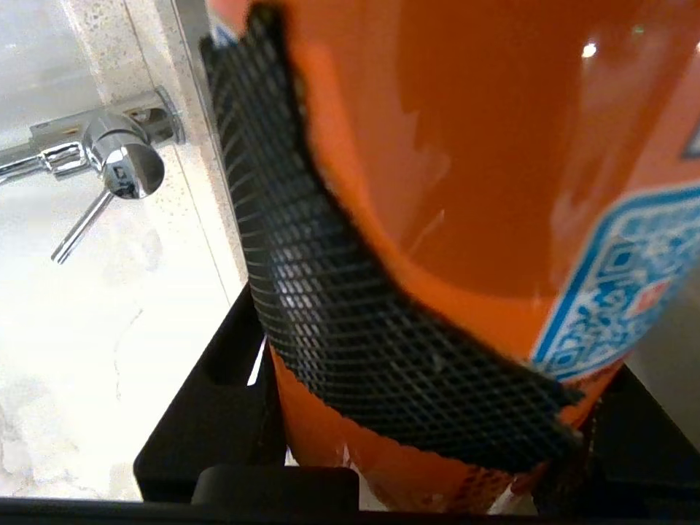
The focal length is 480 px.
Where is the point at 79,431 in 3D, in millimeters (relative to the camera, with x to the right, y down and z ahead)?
(-352, 220, 613)

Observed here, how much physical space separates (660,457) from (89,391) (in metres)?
0.653

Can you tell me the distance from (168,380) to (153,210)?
0.876 feet

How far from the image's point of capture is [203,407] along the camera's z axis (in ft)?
0.282

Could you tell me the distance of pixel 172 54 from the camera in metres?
0.361

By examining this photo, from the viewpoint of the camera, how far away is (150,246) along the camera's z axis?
0.543 m

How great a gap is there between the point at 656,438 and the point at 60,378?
2.066 ft

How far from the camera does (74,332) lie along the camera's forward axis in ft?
1.774

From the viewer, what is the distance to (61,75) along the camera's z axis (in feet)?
1.316

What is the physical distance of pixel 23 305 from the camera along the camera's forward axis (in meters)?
0.491

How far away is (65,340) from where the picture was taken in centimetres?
53.9

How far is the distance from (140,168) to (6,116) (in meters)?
0.149

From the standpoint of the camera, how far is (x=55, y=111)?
0.414 meters

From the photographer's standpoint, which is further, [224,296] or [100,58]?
[224,296]

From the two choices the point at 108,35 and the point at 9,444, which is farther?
the point at 9,444

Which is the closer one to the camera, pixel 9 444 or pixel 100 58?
pixel 100 58

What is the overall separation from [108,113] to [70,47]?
71mm

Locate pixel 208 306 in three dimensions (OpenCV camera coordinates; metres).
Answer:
(-0.187, 0.059, 0.628)

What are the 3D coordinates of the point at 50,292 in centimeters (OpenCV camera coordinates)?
(-31.5, 3.1, 50.0)

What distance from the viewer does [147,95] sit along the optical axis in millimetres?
407

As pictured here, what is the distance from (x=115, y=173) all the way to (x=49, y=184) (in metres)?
0.141
